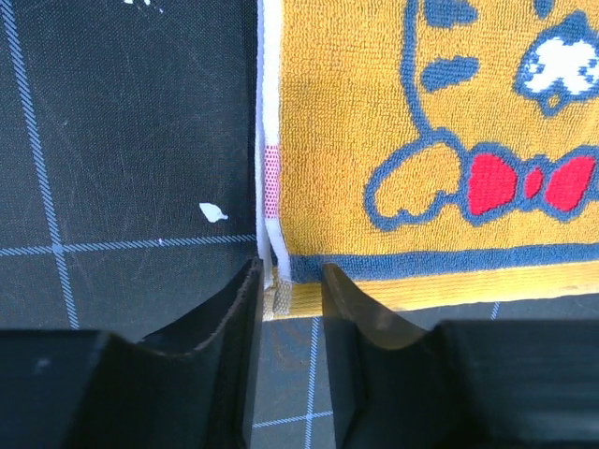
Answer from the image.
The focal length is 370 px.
<question>Are the gripper fingertips closer than 4 in to the towel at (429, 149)?</question>
<answer>Yep</answer>
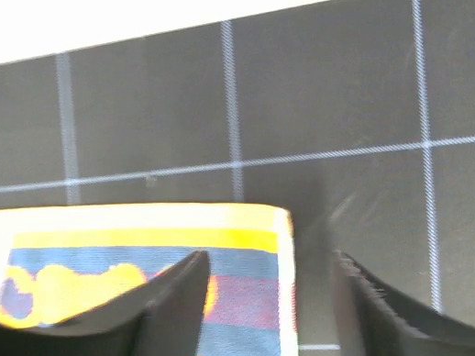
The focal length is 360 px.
<question>Are the gripper fingertips closer than 3 in to the towel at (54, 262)?</question>
<answer>Nope</answer>
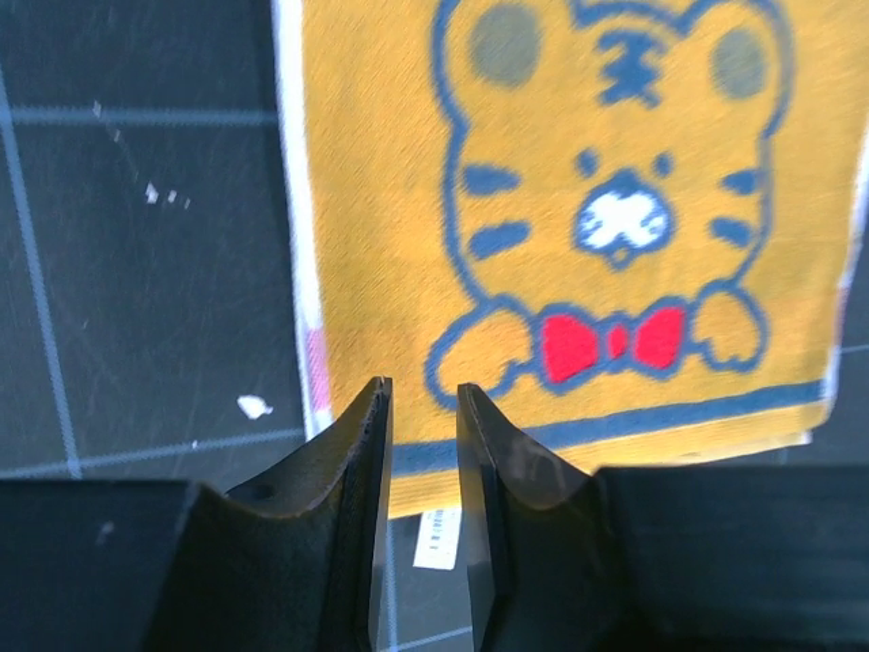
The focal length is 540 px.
<question>Are the gripper fingertips closer than 2 in to the towel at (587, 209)?</question>
<answer>Nope</answer>
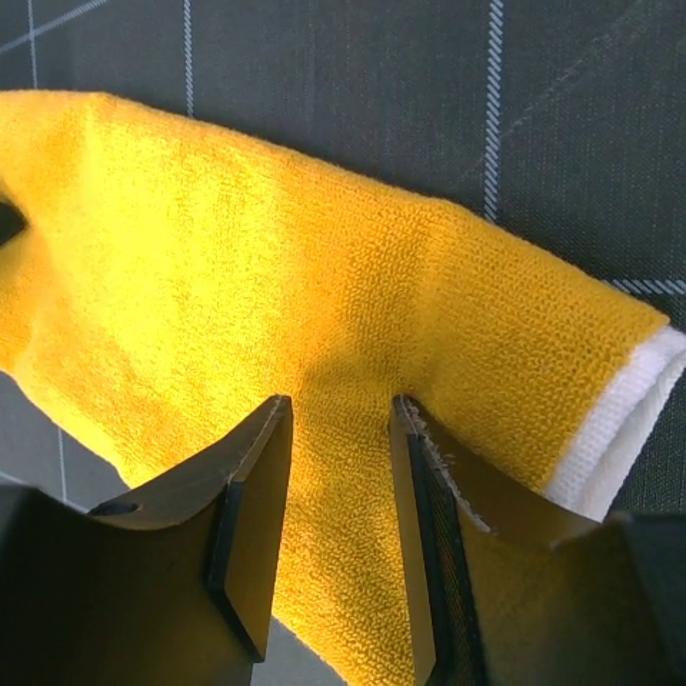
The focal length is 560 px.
<question>Are the gripper fingertips closer than 4 in to the yellow towel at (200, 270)?</question>
<answer>Yep</answer>
